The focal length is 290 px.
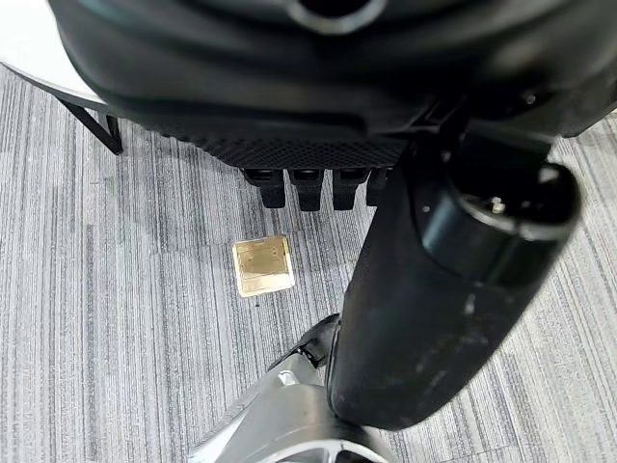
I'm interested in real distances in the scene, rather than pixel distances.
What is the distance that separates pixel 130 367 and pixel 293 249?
0.389 meters

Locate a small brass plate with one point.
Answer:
(263, 265)

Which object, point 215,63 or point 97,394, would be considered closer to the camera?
point 215,63

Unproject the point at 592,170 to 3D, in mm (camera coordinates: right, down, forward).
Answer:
(684, -180, 738)

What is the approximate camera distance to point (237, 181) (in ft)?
2.209

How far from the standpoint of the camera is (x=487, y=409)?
0.585m

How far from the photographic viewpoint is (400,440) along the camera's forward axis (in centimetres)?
56.3

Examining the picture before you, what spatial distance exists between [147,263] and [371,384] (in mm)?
664

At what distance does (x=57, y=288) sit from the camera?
1.944 ft

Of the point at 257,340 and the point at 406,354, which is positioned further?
the point at 257,340

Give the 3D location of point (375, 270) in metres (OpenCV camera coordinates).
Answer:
(0.011, 0.006, 0.061)

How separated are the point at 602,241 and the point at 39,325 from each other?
1241 mm

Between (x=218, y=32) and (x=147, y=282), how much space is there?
2.198 ft

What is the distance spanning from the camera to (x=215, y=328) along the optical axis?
1.936 feet

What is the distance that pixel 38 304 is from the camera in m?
0.582

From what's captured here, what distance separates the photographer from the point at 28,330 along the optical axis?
1.864ft

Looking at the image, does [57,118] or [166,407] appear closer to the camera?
[166,407]

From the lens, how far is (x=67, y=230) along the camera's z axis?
24.61 inches
